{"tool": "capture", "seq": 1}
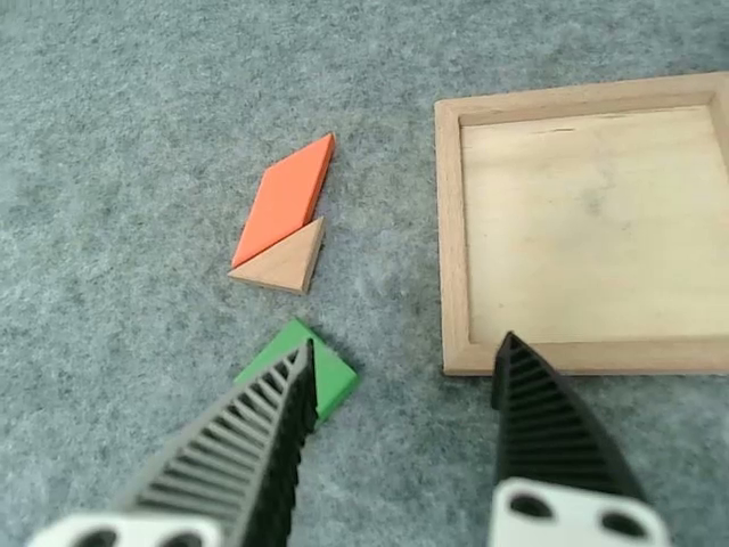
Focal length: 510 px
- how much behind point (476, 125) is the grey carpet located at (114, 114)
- approx. 4 cm
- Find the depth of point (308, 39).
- approx. 25 cm
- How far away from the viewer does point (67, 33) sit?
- approx. 29 cm
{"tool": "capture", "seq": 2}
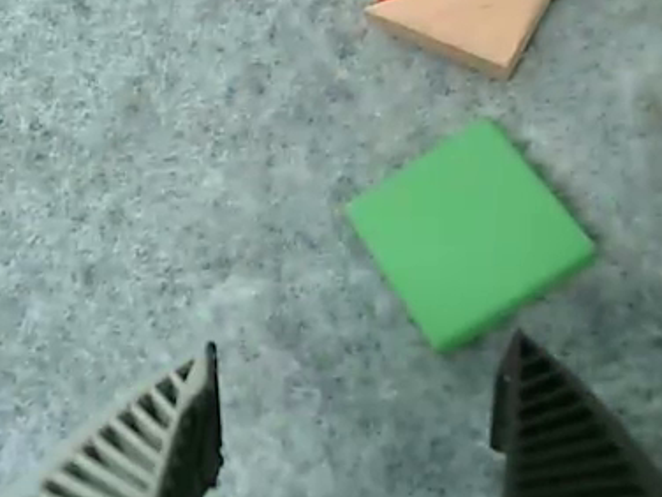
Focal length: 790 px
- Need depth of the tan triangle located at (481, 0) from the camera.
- approx. 16 cm
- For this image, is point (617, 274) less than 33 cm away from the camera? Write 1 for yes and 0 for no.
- 1
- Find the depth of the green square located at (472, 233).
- approx. 15 cm
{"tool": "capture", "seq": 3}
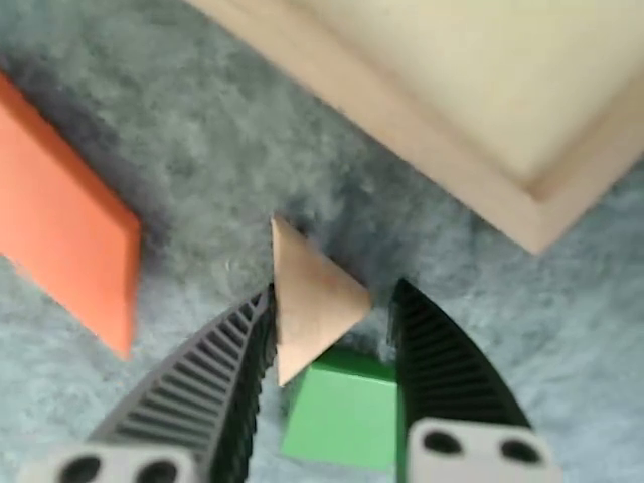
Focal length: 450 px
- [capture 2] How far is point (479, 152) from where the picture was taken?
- approx. 15 cm
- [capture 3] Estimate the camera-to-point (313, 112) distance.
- approx. 10 cm
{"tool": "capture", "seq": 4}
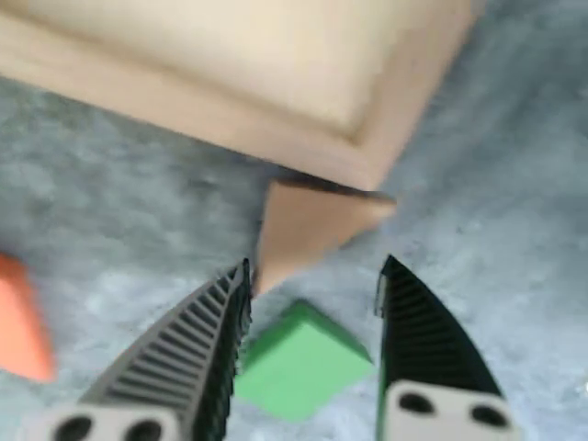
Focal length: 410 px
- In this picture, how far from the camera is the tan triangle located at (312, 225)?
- approx. 12 cm
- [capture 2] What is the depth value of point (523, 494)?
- approx. 9 cm
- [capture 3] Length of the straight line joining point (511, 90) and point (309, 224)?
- approx. 6 cm
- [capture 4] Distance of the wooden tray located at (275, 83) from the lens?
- approx. 11 cm
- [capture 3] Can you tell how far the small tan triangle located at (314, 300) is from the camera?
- approx. 12 cm
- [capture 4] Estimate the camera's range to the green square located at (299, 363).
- approx. 14 cm
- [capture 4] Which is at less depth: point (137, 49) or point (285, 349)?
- point (137, 49)
